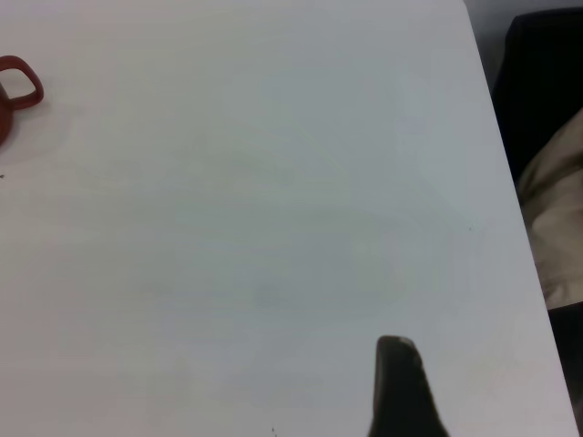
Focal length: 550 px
<question>How much distance lies between the surface at 373,215 and the surface at 215,136, point to point in cm? Digits only.</question>
<answer>17.8</answer>
<question>How much distance lies between the surface at 183,416 and the surface at 396,262, point to point in cm? Digits only.</question>
<answer>22.4</answer>
<question>How much distance lies between the surface at 98,218 and the surface at 99,59, point to point in cm? Digits only.</question>
<answer>20.2</answer>
<question>Which is nearer to the camera, would you say: the surface at 99,59 or the surface at 183,416?</question>
<answer>surface at 183,416</answer>
<question>Give the depth of the surface at 215,136 relative to the camera. I need it in cm. Digits only.</question>
<answer>55.9</answer>
<question>Estimate the distance from the camera to the surface at 396,262. I need it in cm. Digits only.</question>
<answer>50.1</answer>
